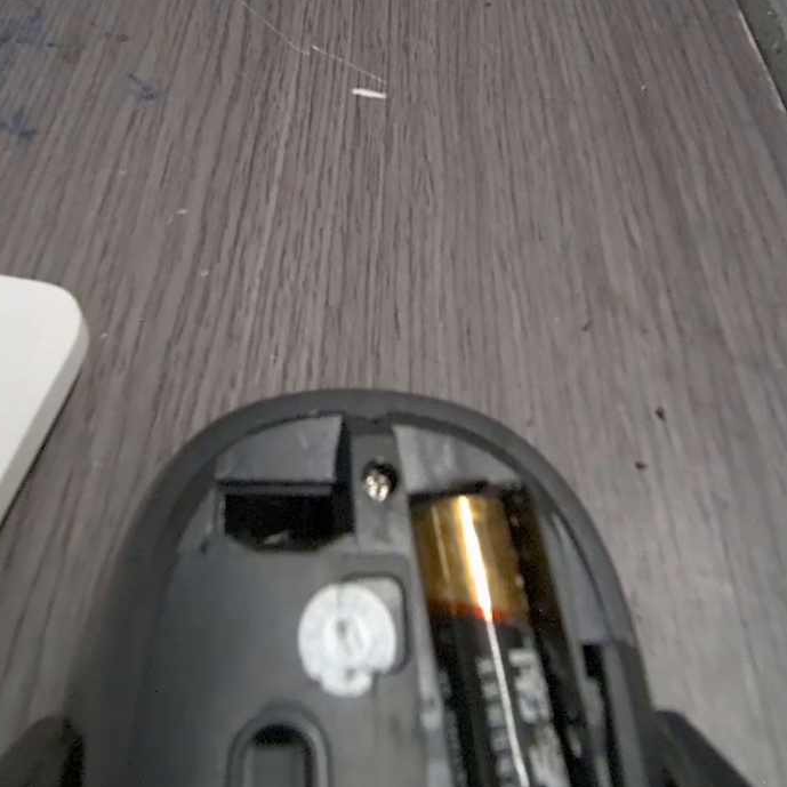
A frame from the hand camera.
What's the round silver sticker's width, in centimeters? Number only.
1.0
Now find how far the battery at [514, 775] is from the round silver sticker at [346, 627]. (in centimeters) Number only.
2.1
